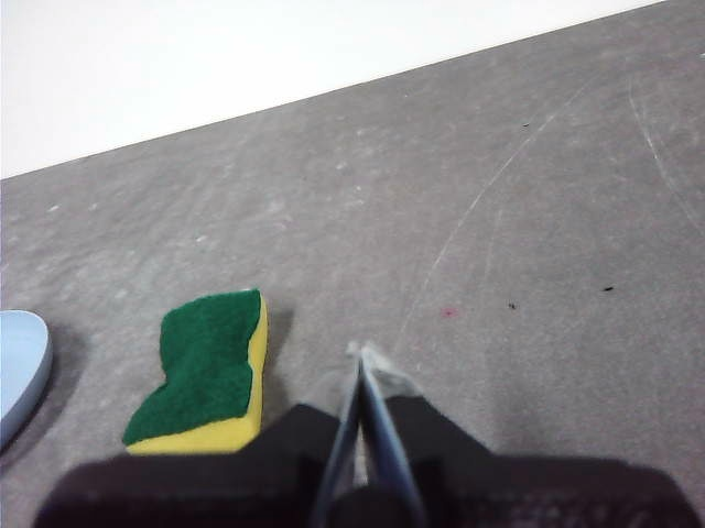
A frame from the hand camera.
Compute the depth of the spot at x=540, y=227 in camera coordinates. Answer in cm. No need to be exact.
Roughly 34 cm.
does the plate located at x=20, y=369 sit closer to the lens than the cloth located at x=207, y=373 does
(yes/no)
No.
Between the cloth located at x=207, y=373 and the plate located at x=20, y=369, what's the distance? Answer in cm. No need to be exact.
Roughly 20 cm.
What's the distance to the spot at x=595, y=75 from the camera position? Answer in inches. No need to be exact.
Roughly 20 in.
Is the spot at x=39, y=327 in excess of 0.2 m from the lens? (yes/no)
Yes.
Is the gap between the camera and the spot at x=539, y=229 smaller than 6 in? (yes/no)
No.
